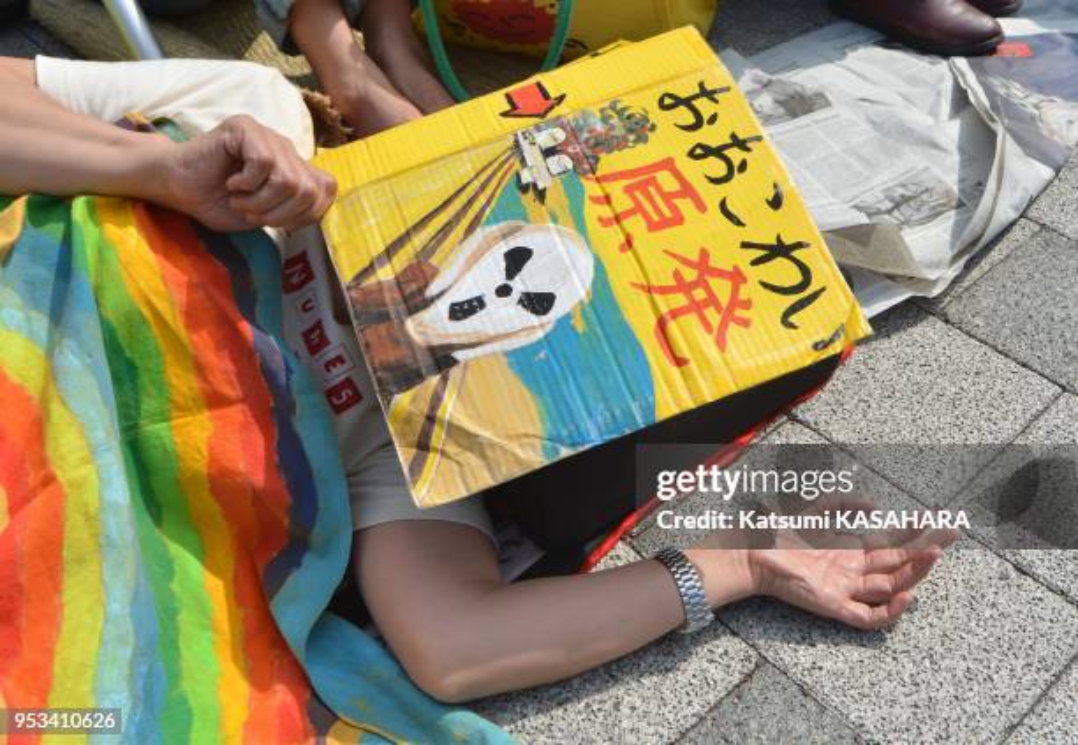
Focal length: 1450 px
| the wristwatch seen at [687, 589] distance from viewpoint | 109.3 cm |
